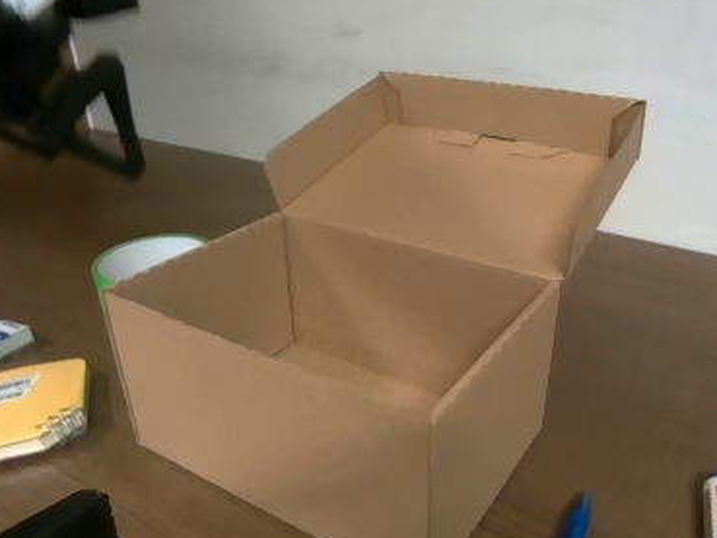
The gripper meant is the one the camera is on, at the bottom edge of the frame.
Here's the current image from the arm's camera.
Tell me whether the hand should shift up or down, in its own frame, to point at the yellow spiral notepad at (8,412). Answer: Down.
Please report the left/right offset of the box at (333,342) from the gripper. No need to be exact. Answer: 62 millimeters left.
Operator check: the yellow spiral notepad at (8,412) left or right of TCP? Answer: Left.
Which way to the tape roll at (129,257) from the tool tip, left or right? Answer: Left.
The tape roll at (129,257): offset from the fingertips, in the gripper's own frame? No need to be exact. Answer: 224 millimeters left, 104 millimeters down and 373 millimeters forward.
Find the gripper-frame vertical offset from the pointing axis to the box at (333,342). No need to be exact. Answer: 143 millimeters down.
